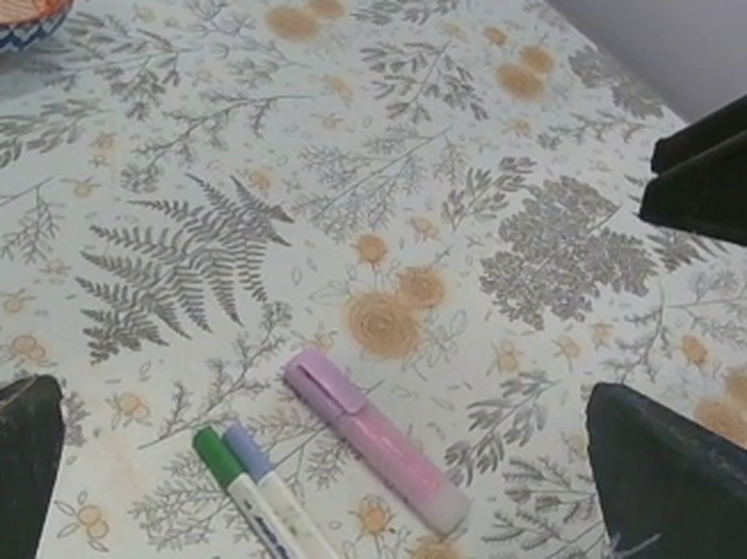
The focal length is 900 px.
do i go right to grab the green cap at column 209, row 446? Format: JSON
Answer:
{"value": false}
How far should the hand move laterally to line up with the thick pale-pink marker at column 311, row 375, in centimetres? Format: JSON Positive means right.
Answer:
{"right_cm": -1.0}
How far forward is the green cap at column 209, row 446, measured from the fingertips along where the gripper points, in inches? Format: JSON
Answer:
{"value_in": 5.5}
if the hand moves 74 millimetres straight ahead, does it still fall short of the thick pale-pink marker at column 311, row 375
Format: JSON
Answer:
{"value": true}
